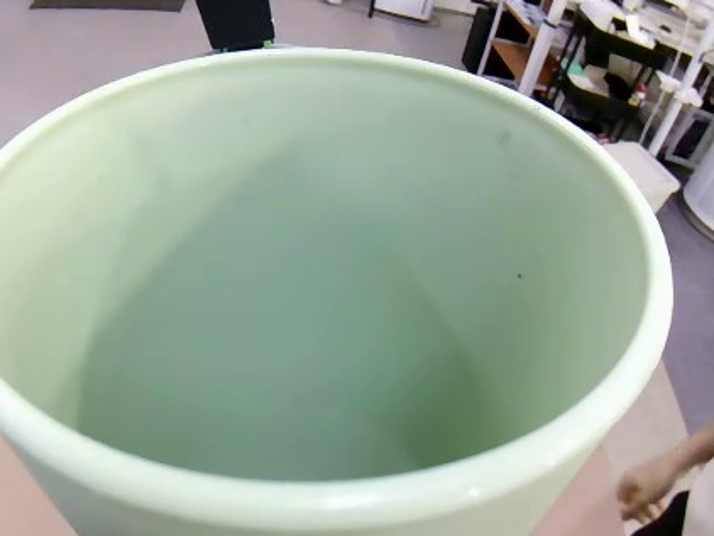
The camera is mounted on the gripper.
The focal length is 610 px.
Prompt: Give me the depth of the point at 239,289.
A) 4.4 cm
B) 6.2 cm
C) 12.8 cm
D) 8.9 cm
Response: C

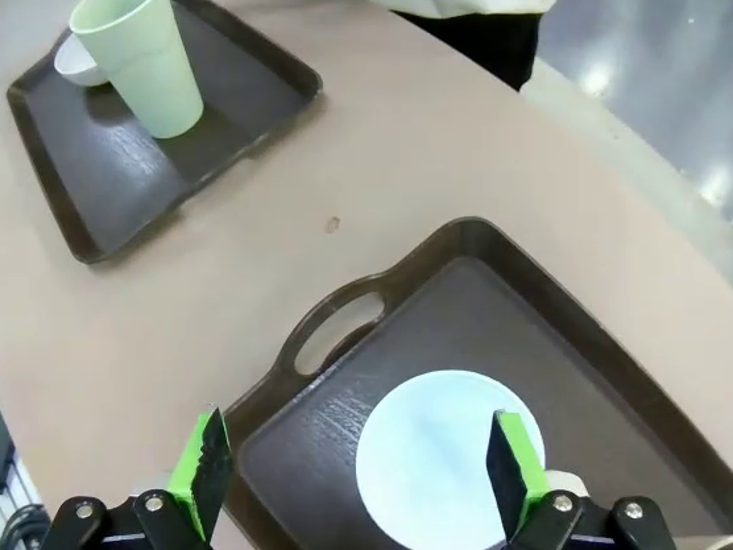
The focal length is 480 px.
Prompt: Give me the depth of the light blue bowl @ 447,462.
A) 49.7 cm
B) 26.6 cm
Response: B

